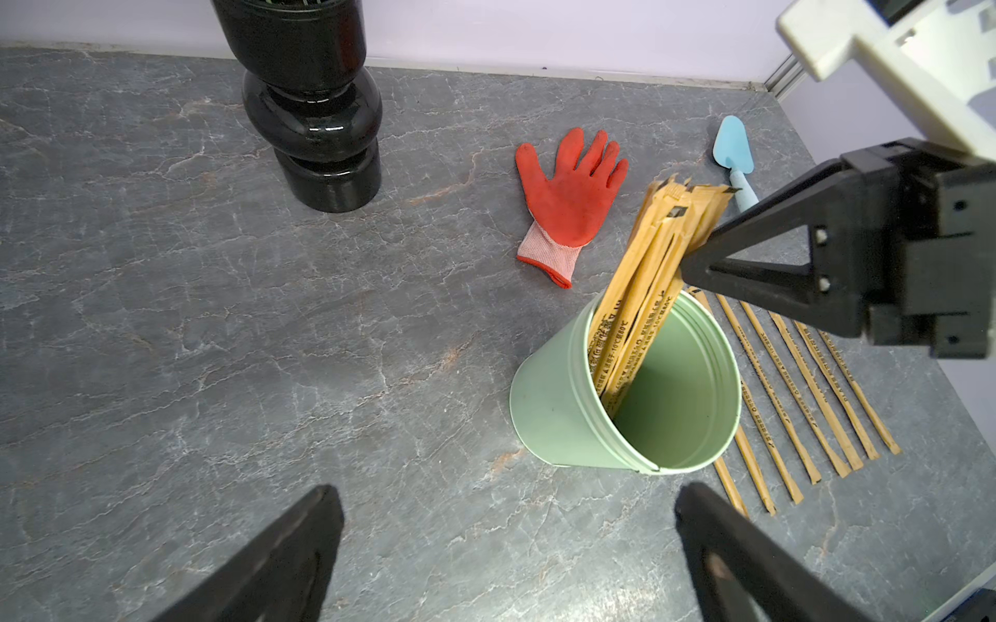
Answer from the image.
the storage container at <555, 415> distance along gripper axis: 11.3 cm
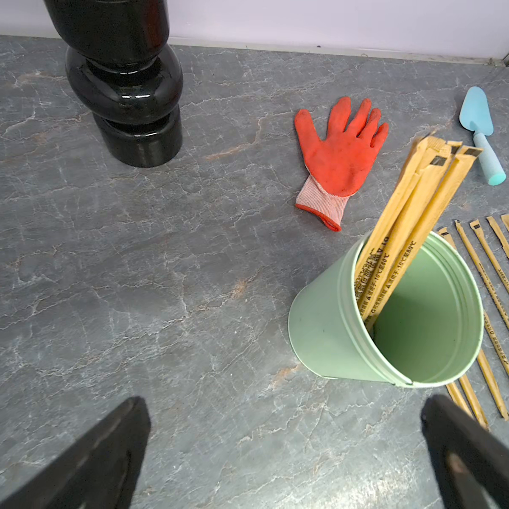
the mint-green cup at <328, 325> distance along gripper axis: 10.8 cm
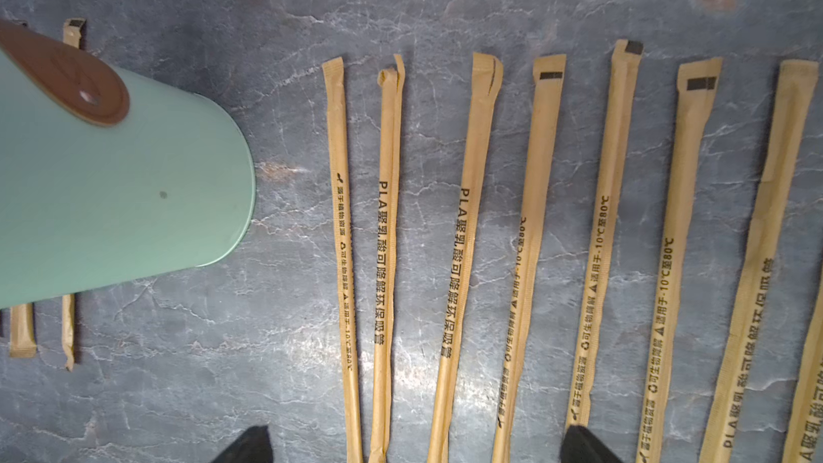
the mint-green storage container at <55, 181> distance along gripper axis: 5.1 cm
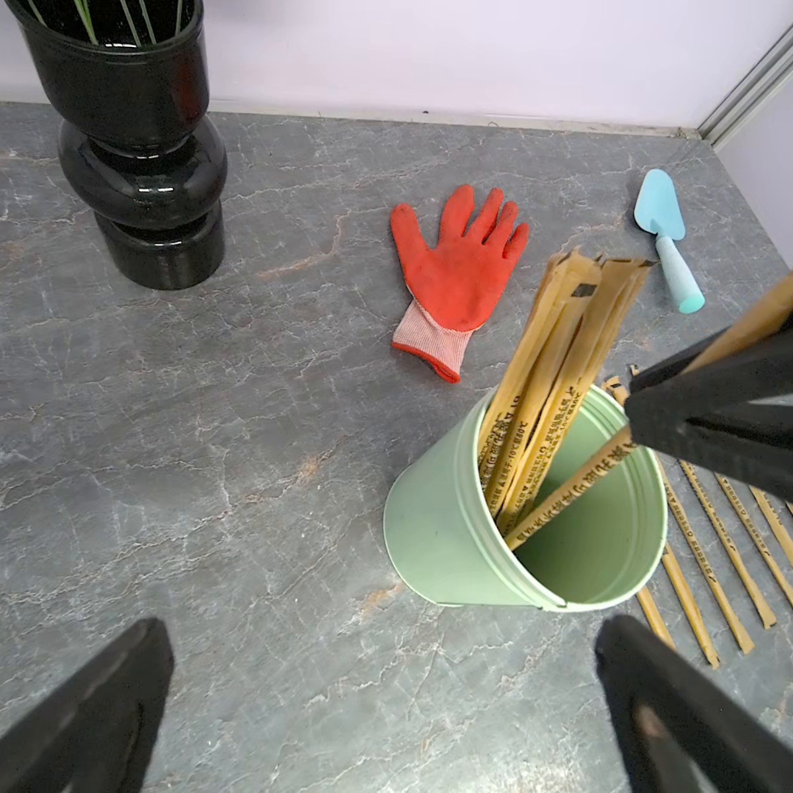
the straw at <570, 491> distance along gripper axis: 8.4 cm
